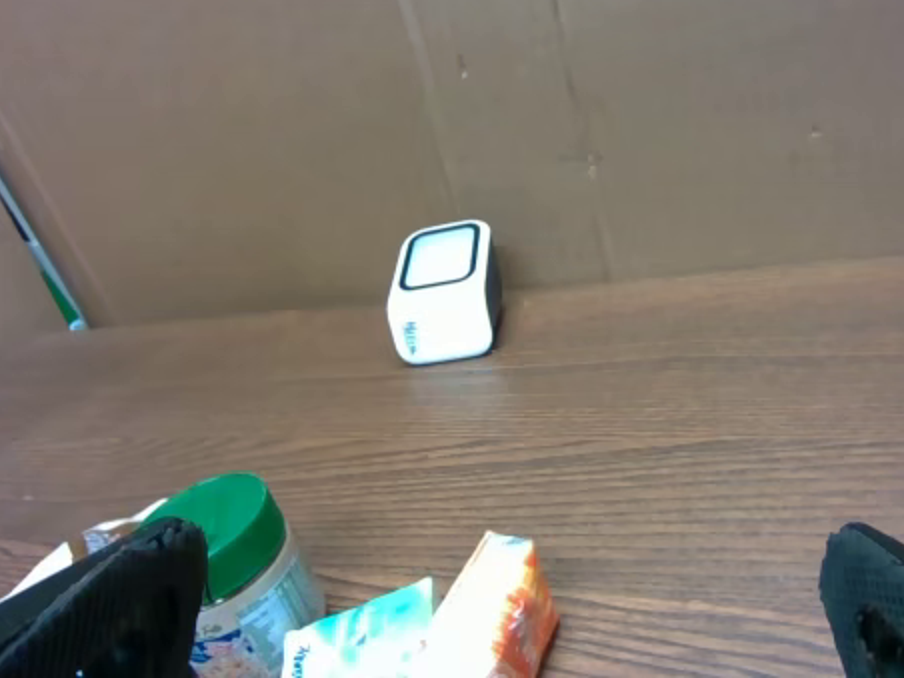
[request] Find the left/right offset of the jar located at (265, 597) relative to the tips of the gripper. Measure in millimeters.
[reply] About 115 mm left, I think.
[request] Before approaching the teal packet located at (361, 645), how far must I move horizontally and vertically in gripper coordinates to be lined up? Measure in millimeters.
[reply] Go 68 mm left and 170 mm down.
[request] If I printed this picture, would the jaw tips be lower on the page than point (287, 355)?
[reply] Yes.
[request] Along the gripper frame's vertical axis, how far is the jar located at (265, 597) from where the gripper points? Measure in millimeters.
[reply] Shift 164 mm down.
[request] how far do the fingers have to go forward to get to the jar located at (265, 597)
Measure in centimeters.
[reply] The jar located at (265, 597) is 13.9 cm ahead.
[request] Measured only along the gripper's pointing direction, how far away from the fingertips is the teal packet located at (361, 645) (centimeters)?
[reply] Still 11.9 cm.
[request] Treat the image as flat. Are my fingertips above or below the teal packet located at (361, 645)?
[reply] In the image, the fingertips are above the teal packet located at (361, 645).
